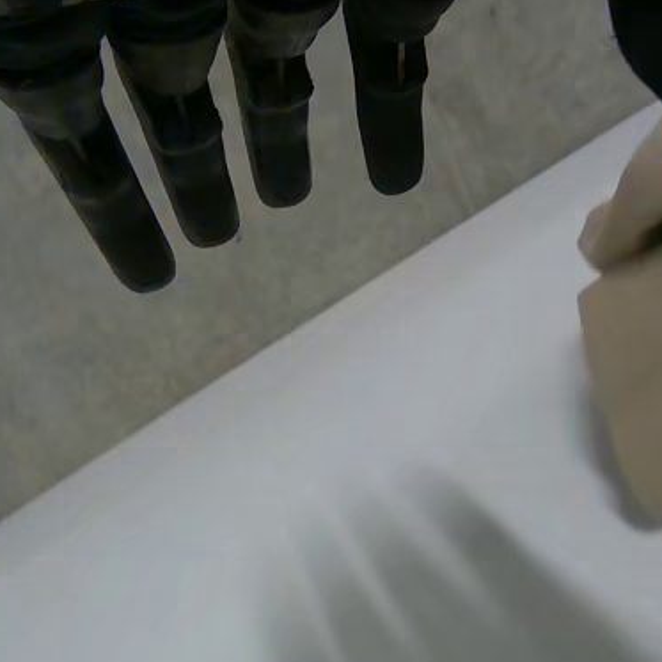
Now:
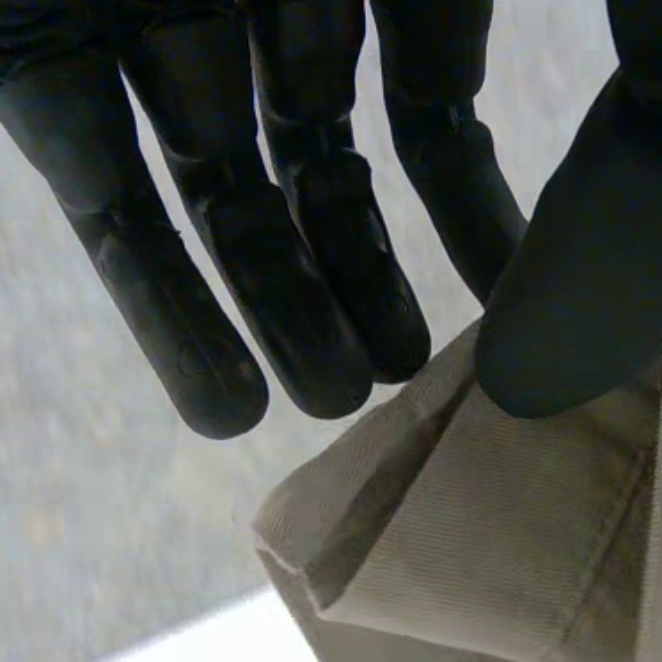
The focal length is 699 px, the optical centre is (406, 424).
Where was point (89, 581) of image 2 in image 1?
[167, 305]
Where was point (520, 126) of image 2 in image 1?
out of view
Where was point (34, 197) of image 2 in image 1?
out of view
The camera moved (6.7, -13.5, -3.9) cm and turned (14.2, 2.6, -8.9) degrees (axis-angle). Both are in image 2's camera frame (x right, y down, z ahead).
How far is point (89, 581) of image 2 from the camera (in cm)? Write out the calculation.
Match in image 1: (167, 305)
Lens distortion: small
Corrected for the turn = (167, 305) rotated by (-14.2, -2.6, 8.9) degrees = (144, 440)
Shift in y = 440 - 581 = -141 px
Pixels from centre = 440 - 424 = 16 px
Depth = (focal length · move down - pixels from centre · move ahead) / shift = (699 · (-13.5) - 16 · (-3.9)) / (-141) = (-9436.5 - (-62.4)) / (-141) = -9374.1 / (-141) = 66.5 cm
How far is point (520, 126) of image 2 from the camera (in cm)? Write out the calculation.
Match in image 1: out of view, so can't triangulate
Estimated depth ≈ 76.1 cm
